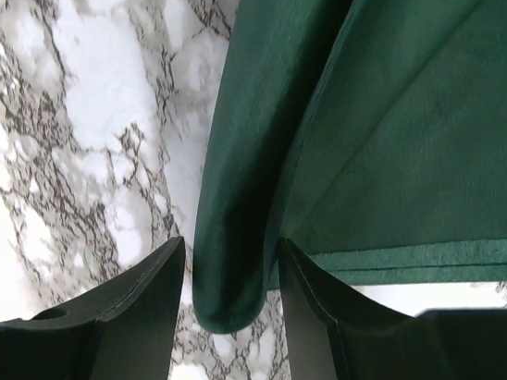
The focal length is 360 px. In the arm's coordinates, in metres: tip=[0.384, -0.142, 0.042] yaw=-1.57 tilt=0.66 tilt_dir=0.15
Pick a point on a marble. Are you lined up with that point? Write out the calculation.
Marble: pixel (84, 77)
Where the gripper would land if lowered vertically: (231, 246)
Error right in the picture: about -0.067 m
Error up in the picture: about 0.070 m
Picture right, in the arm's axes = (cos(yaw), sin(yaw)) = (cos(-1.57), sin(-1.57)) = (0.001, -1.000)
Picture up, in the arm's axes = (-sin(yaw), cos(yaw)) = (1.000, 0.001)
Move = error right * picture right + error up * picture up = -0.067 * (0.001, -1.000) + 0.070 * (1.000, 0.001) = (0.070, 0.067) m
New position = tip + move = (0.384, -0.142) + (0.070, 0.067) = (0.454, -0.075) m
Distance to move = sqrt(0.070^2 + 0.067^2) = 0.097 m
Lined up (within 0.02 m)? 0.097 >= 0.02, so no
